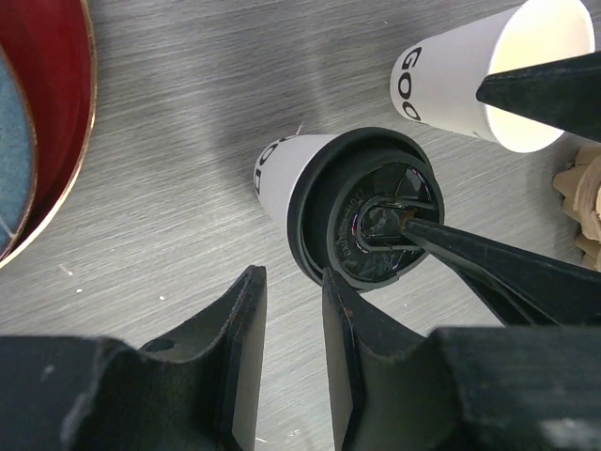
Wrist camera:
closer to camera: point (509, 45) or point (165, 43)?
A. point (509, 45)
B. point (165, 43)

A.

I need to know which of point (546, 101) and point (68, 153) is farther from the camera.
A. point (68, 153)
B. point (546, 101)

A.

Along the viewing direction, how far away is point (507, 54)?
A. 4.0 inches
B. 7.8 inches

B.

